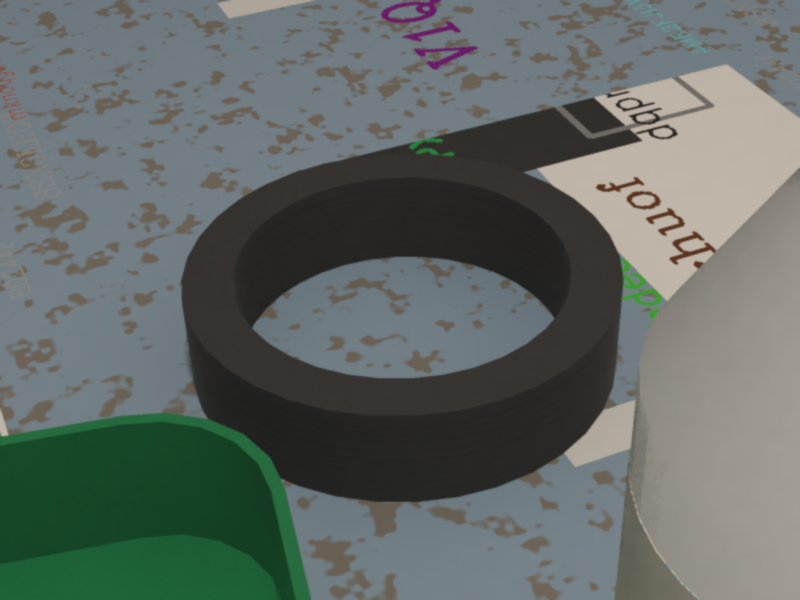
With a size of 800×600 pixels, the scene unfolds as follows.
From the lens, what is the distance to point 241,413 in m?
0.29

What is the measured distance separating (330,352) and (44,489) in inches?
3.32

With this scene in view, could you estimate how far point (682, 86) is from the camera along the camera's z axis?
0.42m

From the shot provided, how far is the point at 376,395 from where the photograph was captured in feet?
0.91

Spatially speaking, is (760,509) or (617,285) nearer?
(760,509)

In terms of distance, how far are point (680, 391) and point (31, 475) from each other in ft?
0.50

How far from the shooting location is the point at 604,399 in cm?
30.6

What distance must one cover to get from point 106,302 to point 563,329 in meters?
0.12

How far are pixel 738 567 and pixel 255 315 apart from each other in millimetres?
206

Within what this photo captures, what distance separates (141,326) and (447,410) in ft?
0.32

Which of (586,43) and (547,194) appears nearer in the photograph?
(547,194)

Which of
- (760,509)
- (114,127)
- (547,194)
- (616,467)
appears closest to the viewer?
(760,509)

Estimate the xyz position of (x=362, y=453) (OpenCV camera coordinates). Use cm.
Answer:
(-0.8, 3.1, 28.0)

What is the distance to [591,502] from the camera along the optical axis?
0.937 feet

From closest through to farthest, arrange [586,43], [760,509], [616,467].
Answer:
[760,509] < [616,467] < [586,43]

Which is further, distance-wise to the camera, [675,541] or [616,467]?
[616,467]

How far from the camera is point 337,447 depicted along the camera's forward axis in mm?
280

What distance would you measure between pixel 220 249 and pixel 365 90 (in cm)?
12.4

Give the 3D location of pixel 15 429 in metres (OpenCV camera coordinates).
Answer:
(-0.085, 0.029, 0.308)

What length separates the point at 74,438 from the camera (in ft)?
0.85

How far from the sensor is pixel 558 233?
1.052 ft

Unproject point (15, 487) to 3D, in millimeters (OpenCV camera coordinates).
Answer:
(-72, 35, 262)

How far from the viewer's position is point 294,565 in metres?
0.23
